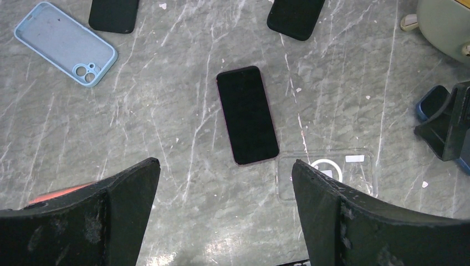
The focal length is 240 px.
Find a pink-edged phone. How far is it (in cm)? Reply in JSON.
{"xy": [247, 115], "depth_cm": 36.7}
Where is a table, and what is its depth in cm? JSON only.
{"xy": [166, 138], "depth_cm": 36.8}
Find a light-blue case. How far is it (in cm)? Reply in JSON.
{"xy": [65, 43], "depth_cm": 37.9}
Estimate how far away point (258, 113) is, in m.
0.37
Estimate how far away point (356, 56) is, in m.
0.39
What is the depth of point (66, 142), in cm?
36.4
